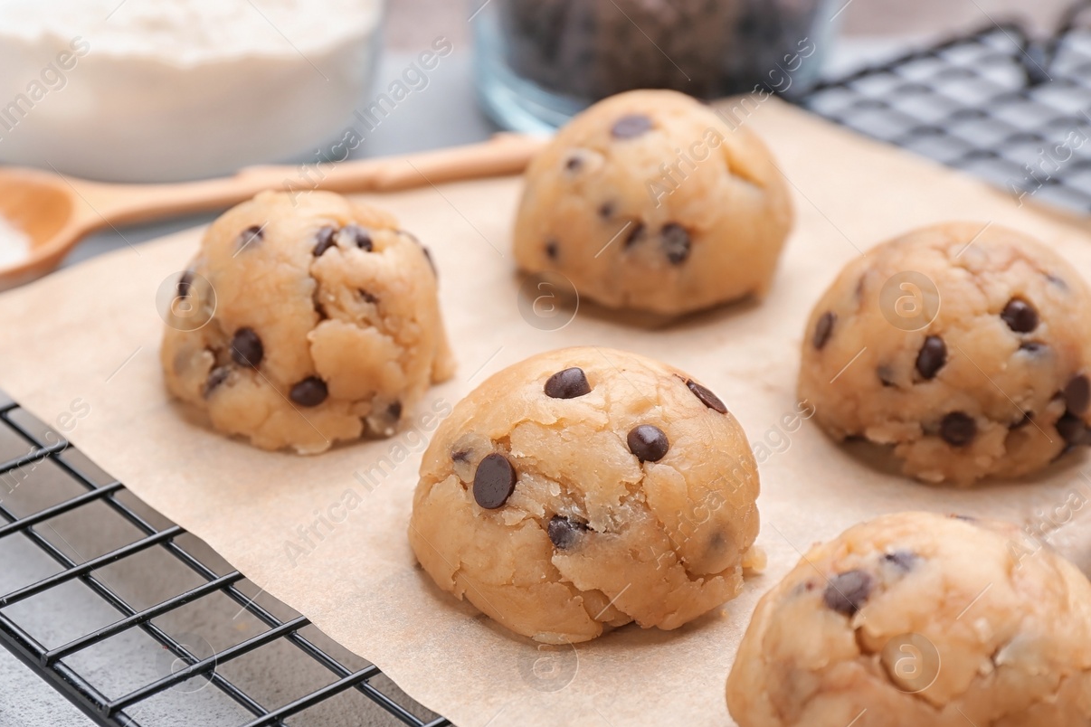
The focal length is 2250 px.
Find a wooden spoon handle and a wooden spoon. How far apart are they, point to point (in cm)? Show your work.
Wooden spoon handle: pixel (299, 176), depth ≈ 55.8 cm
Wooden spoon: pixel (128, 204), depth ≈ 55.5 cm
Difference across the image ≈ 4.3 cm
Depth difference = 55.8 - 55.5 = 0.3 cm
Total distance = √(difference across the image² + depth difference²) = √(4.3² + 0.3²) = 4.3 cm
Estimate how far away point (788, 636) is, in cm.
39.4
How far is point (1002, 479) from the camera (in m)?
0.47
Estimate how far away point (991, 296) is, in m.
0.47
